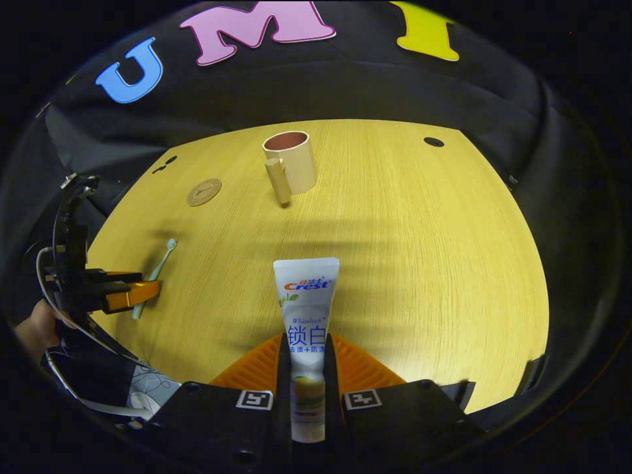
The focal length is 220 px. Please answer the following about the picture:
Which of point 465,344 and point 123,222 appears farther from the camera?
point 123,222

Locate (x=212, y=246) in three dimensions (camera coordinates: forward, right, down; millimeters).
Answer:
(325, -172, 17)

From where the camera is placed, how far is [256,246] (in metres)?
0.313

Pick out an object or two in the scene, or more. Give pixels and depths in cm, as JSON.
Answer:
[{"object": "cup", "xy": [292, 161], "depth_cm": 31.0}, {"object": "white toothpaste tube", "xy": [306, 309], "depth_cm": 12.9}, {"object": "desktop", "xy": [422, 264], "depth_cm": 25.9}, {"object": "coaster", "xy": [203, 191], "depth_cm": 42.9}]

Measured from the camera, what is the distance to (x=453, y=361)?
0.172 meters

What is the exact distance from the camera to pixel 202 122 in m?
0.564

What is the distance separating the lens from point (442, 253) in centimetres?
26.4

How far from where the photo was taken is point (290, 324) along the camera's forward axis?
4.91 inches

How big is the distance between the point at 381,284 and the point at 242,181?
1.188ft

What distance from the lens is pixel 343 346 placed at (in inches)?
4.65

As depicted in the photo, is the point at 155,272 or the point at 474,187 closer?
the point at 155,272

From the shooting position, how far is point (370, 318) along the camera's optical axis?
227mm

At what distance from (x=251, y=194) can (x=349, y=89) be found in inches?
16.81

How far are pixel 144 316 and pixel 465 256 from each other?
0.532 m

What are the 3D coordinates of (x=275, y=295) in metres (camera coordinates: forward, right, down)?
(0.261, -0.052, 0.085)

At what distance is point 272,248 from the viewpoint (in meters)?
0.307

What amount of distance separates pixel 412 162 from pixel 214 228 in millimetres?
421

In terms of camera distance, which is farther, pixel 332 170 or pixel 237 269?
pixel 332 170
